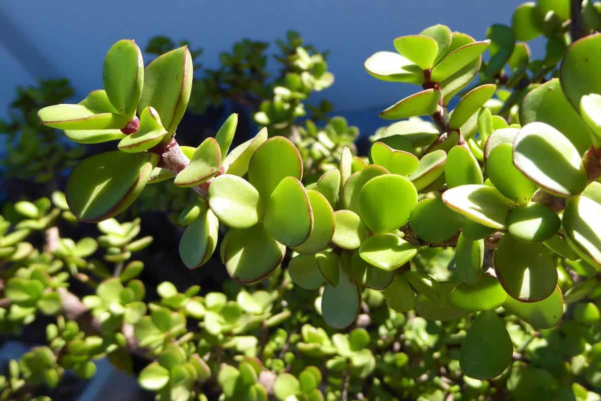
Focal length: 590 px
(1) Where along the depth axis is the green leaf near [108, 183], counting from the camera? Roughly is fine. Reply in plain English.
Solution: The depth is 4 inches.
